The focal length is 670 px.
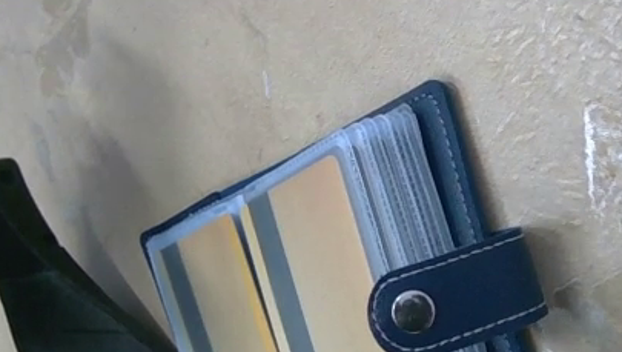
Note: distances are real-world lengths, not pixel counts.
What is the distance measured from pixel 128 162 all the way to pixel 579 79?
204mm

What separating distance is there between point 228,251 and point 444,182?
0.295 feet

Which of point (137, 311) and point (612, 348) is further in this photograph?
point (137, 311)

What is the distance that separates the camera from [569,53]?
148 millimetres

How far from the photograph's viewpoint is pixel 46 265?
11.19 inches

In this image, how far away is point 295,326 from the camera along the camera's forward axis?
202 millimetres

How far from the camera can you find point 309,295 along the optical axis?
196 millimetres

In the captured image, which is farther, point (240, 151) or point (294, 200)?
point (240, 151)

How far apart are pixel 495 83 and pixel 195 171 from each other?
0.437 feet

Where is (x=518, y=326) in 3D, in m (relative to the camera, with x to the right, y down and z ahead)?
(0.048, 0.034, 0.146)

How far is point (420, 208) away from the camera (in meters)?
0.168

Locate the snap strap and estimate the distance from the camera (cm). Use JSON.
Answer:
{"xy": [458, 302], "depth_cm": 14.5}

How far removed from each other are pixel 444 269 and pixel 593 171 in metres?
0.041

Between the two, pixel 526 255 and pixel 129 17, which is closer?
pixel 526 255

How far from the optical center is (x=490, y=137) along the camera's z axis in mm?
165

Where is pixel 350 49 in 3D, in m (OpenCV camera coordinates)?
(0.012, -0.036, 0.198)

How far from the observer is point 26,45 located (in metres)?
0.360

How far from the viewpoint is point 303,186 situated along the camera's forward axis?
19.1cm
